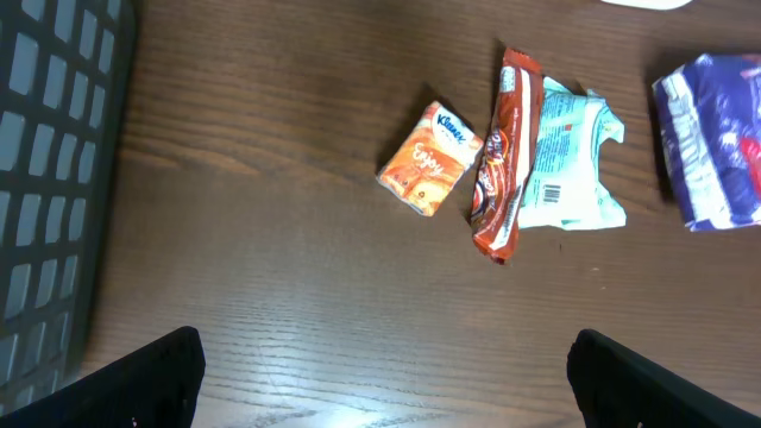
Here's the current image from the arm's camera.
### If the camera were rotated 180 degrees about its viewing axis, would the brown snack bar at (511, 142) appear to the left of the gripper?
yes

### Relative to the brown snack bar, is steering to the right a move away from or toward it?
toward

